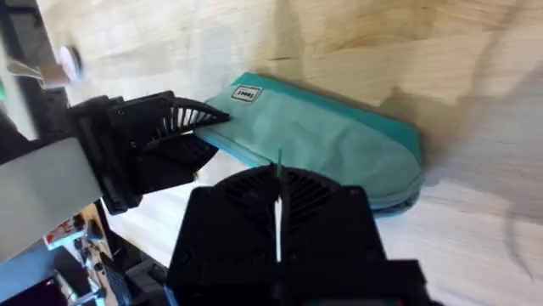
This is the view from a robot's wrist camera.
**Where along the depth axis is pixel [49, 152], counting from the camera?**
246 millimetres

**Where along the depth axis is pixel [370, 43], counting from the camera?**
268 millimetres

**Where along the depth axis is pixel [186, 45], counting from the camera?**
441 millimetres

